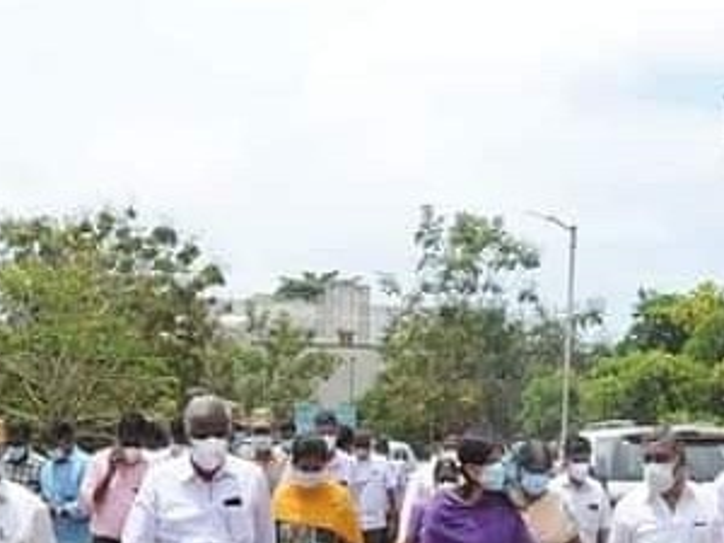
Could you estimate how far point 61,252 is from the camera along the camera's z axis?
30.5 metres

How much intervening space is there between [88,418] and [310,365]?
55.8ft

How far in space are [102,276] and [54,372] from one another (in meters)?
3.57

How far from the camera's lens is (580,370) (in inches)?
1895

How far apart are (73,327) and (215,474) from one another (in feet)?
70.0

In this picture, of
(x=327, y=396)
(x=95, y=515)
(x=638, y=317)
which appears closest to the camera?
(x=95, y=515)

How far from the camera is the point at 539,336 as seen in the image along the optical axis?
140ft

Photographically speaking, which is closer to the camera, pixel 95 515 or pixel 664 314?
pixel 95 515

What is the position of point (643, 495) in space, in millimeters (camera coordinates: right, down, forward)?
(1244, 994, 6156)

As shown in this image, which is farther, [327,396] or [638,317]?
[327,396]

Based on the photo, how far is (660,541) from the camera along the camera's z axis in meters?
5.97

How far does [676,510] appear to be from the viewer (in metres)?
6.02

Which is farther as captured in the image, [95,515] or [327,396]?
[327,396]

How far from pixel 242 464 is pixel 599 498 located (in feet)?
14.5

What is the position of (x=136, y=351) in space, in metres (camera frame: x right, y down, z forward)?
(-4.35, 1.57, 28.13)

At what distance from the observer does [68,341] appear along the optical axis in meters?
26.7

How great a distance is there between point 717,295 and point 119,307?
74.0 ft

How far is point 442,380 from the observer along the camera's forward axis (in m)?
39.8

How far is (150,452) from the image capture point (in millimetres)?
9505

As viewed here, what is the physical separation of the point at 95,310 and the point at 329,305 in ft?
138

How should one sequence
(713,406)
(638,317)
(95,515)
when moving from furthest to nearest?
(638,317) > (713,406) > (95,515)

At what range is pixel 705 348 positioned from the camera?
146 ft

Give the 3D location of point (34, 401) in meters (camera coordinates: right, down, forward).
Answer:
(-6.16, 2.50, 27.61)
